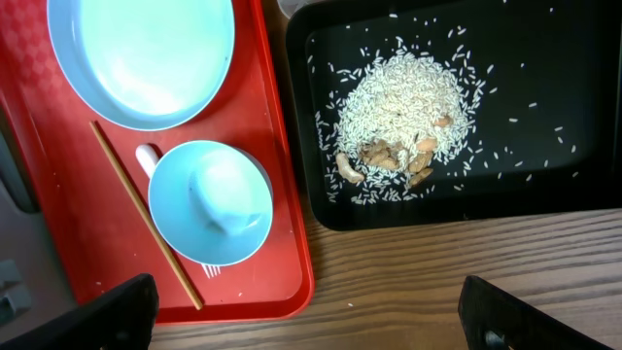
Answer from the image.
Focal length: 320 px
Quick check: fingertips to the black tray at pixel x=565, y=40, along the approach axis, how far in m? Leave out the unit.
Answer:
0.200
Up or down, going by the wrist camera, to point the end effector at the black tray at pixel x=565, y=40?
Answer:
up
What's the horizontal offset of the black tray at pixel x=565, y=40 from the tool tip in this view in m?
Answer:
right 0.204
